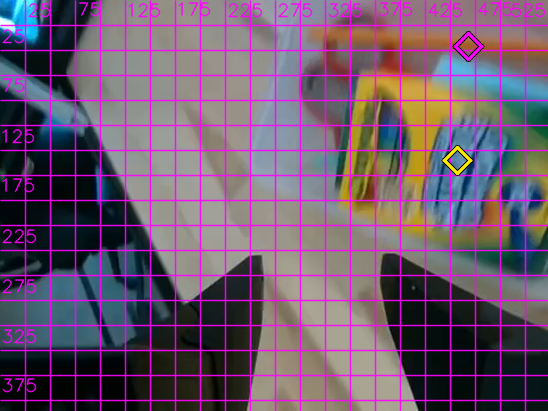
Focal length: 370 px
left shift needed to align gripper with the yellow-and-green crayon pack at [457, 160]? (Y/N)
N.
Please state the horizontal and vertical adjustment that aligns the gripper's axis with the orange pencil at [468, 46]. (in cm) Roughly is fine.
right by 9, up by 7
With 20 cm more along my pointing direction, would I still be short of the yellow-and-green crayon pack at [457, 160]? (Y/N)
N.
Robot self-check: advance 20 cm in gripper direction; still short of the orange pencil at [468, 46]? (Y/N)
N.
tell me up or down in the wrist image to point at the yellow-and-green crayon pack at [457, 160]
up
